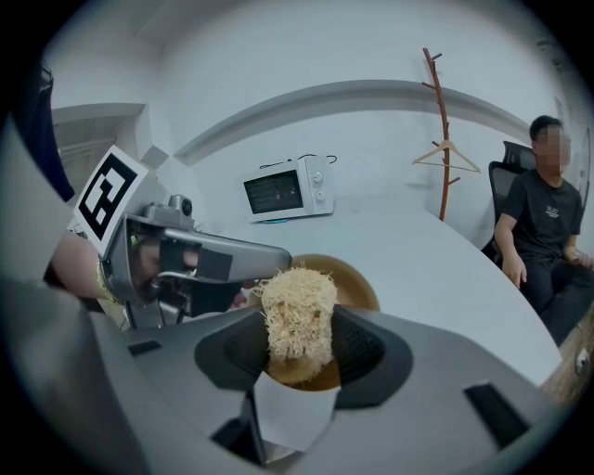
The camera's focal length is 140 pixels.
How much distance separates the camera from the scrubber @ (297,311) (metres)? 0.087m.
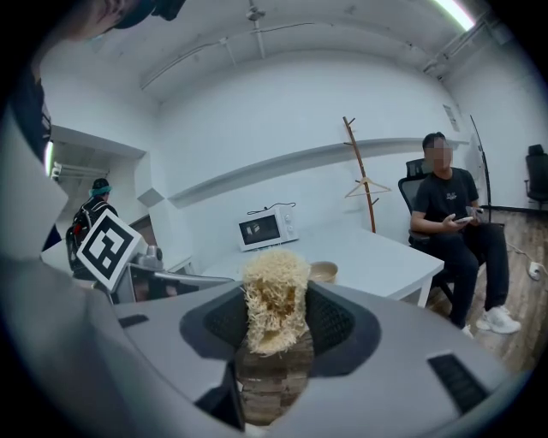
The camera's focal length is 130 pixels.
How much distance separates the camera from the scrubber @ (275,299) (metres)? 0.094m.
